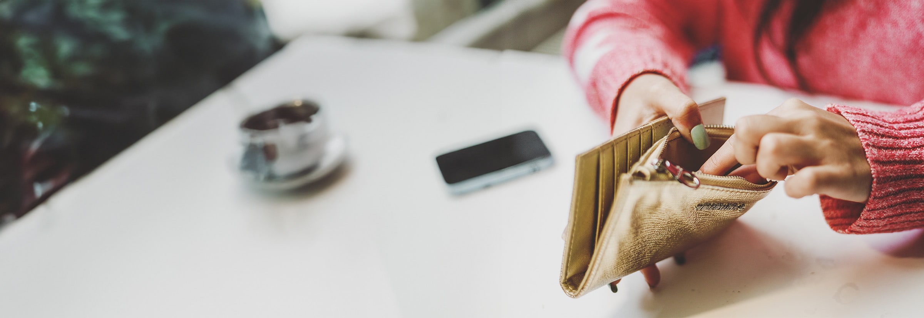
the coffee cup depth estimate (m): 0.675
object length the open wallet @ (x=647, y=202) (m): 0.162
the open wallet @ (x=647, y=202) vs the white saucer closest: open wallet
